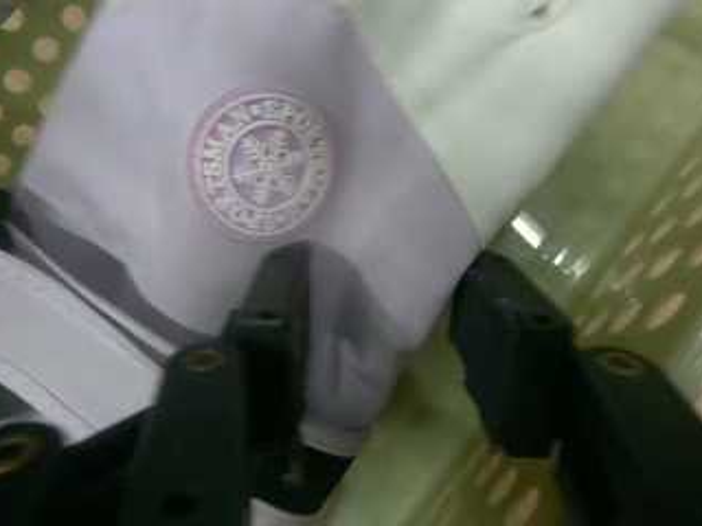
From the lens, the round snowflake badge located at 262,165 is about 9.0 centimeters away.
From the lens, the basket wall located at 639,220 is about 15.6 centimeters away.
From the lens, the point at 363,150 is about 9.5 centimeters away.
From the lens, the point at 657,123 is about 16.4 centimeters away.
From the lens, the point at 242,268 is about 9.5 centimeters away.
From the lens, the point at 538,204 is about 16.3 centimeters away.
